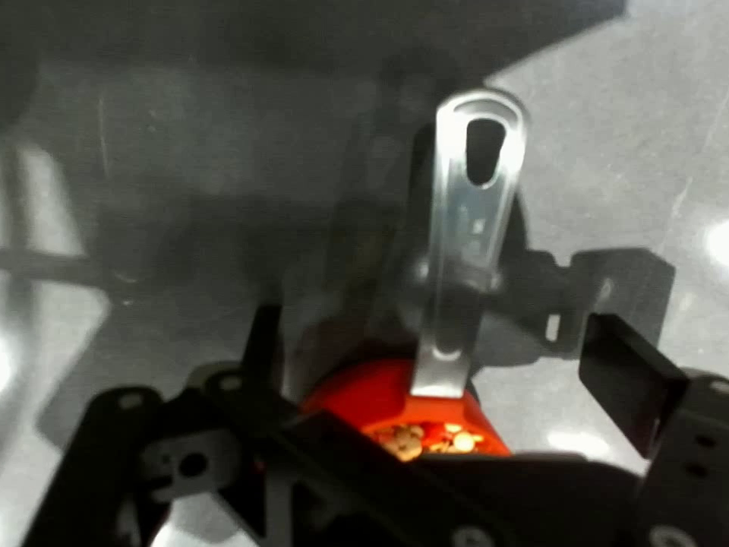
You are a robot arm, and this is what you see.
Estimate depth: the small red measuring cup at <364, 396>. Tell me briefly.
Answer: Somewhere near 15.1 cm.
How much is the distance from the small red measuring cup at <364, 396> to point <184, 232>? Tell me briefly.
Answer: Best guess: 6.5 cm.
If you stretched a string from point <329, 378> straight to point <14, 327>, how long would it be? Tell me briefly.
Answer: They're about 8.9 cm apart.
Point <14, 327> is less than 8 cm from camera, true? True or false?
Answer: False
Which one's further back, point <50, 508> or point <430, 208>? Tell me briefly.
Answer: Point <430, 208> is the farther one.
Between point <312, 485> and point <242, 279>, which is further from where the shot was taken? Tell me briefly.
Answer: It's point <242, 279>.
In this picture, how far from the camera is point <184, 232>? Tell me briefly.
Answer: That's 14.6 cm.
